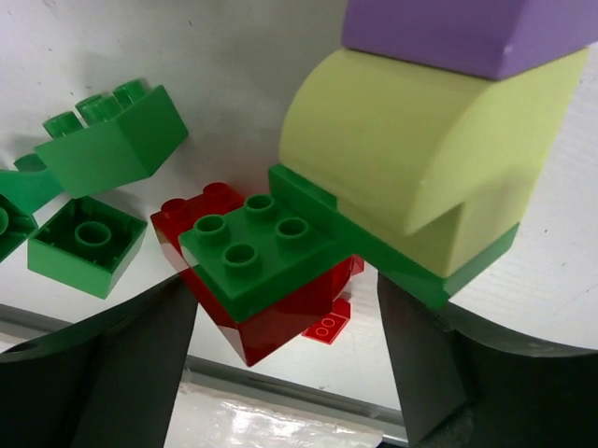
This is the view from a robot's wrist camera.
What's the distance to the surface at column 468, row 213 from the camera position?

0.067 m

Report the depth value at the surface at column 302, row 64.

0.114 m

How far back from the lens is the surface at column 5, row 101?

0.133 m

For this image, determine the depth of the surface at column 243, row 72.

0.118 m

How far is the surface at column 33, row 166 from me, looking through this camera?

0.141 m

is the surface at column 60, row 338 further away than 0.14 m from cam
Return a boolean.

false

Estimate depth: the surface at column 178, row 105.

0.127 m

what is distance between the surface at column 33, row 166 and the surface at column 60, row 338

0.092 m

